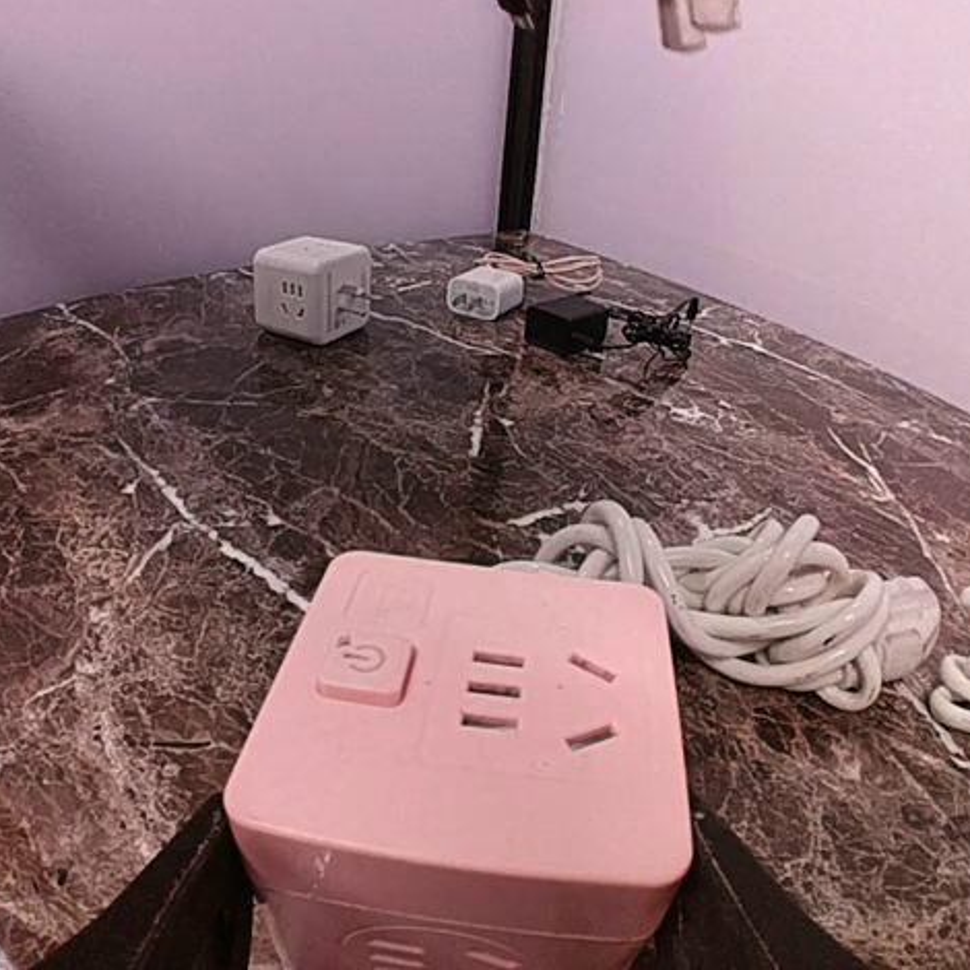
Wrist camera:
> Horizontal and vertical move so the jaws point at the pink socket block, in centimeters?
Right 0.0 cm; up 1.7 cm
